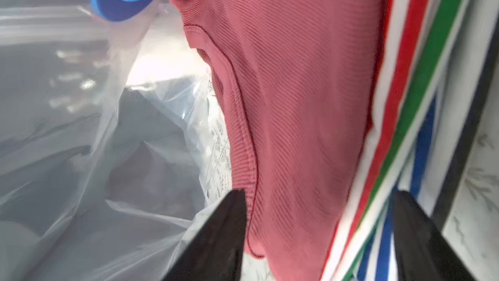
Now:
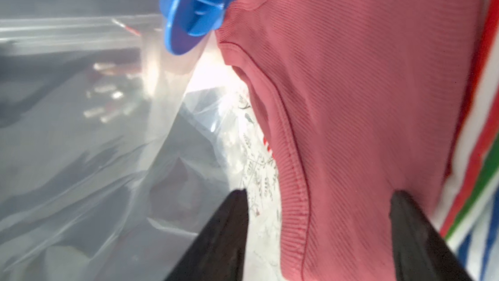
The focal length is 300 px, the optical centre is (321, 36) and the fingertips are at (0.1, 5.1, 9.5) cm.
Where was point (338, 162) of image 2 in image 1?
[282, 129]
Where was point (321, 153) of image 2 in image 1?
[268, 123]
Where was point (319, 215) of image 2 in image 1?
[265, 182]
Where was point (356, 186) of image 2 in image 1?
[296, 149]
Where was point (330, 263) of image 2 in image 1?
[272, 225]
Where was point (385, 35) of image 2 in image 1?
out of view
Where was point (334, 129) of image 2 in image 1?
[279, 98]
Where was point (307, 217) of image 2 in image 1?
[255, 185]
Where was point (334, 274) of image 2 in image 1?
[275, 234]
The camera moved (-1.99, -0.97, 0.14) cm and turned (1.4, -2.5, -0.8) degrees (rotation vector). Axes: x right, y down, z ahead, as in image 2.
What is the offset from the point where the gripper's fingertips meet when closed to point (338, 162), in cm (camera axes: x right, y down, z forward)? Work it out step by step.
In image 1: (282, 129)
Lens distortion: small
Without the rotation = (282, 129) rotated by (-1.4, 2.5, 0.8) degrees = (294, 136)
Disparity in x = 294 − 338 = -44 px
Pixels from centre = 294 − 321 = -27 px
Depth = (focal length × move right − pixels from centre × move ahead) / disparity = (300 × (-1.99) − (-27) × 0.14) / (-44) = (-597 − (-3.78)) / (-44) = -593.22 / (-44) = 13.5 cm
Right of the camera ≈ 0.8 cm
Down from the camera ≈ 5.3 cm
Offset = (right, down, depth) − fingertips = (0.8, 5.3, 13.5) − (0.1, 5.1, 9.5) = (0.7, 0.2, 4.0) cm
Between the fingers? no
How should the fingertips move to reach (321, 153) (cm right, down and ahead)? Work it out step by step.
In image 1: (268, 123)
Lens distortion: small
Without the rotation = (268, 123) rotated by (-1.4, 2.5, 0.8) degrees = (280, 130)
Disparity in x = 280 − 321 = -41 px
Pixels from centre = 280 − 321 = -41 px
Depth = (focal length × move right − pixels from centre × move ahead) / disparity = (300 × (-1.99) − (-41) × 0.14) / (-41) = (-597 − (-5.74)) / (-41) = -591.26 / (-41) = 14.4 cm
Right of the camera ≈ 0.0 cm
Down from the camera ≈ 5.2 cm
Offset = (right, down, depth) − fingertips = (0.0, 5.2, 14.4) − (0.1, 5.1, 9.5) = (-0.1, 0.1, 4.9) cm
Between the fingers? no
